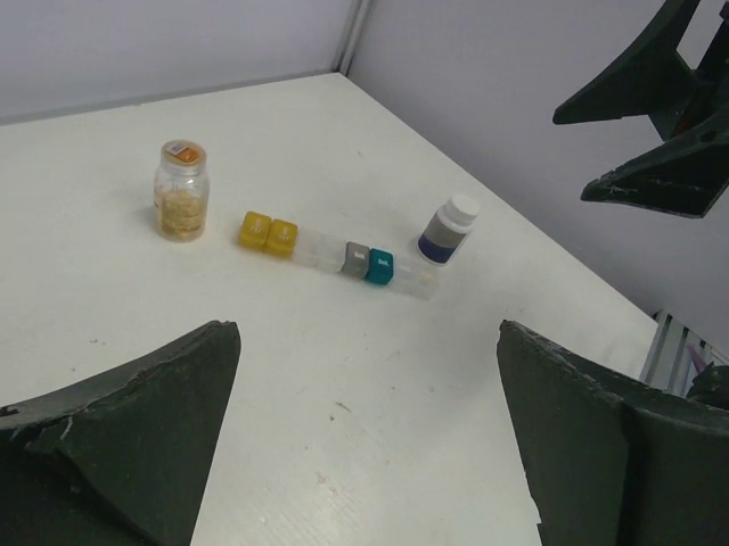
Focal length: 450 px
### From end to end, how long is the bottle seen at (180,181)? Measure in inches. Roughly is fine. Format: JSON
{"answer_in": 4}

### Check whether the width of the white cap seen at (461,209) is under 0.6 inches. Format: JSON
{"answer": false}

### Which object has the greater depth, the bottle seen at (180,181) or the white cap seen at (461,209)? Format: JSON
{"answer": "white cap"}

